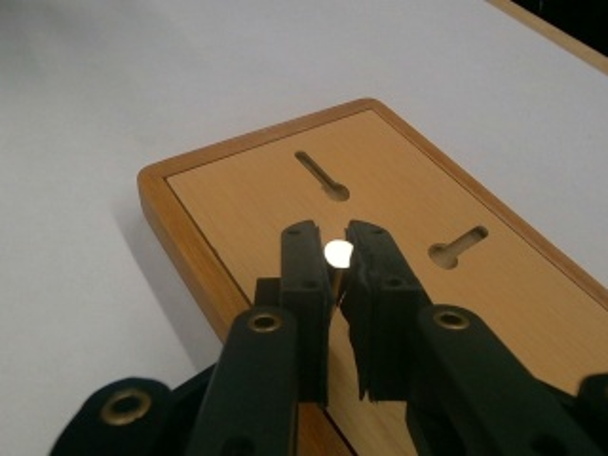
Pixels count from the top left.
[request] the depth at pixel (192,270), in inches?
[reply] That's 5.0 inches.
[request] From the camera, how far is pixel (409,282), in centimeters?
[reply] 7.6 centimeters, roughly.
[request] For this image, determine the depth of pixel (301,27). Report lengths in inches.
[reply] It's about 11.0 inches away.
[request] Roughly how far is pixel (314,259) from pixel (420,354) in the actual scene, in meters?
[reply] Straight line: 0.027 meters.
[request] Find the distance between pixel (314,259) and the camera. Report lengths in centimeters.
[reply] About 8.3 centimeters from the camera.
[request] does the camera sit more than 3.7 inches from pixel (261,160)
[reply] yes
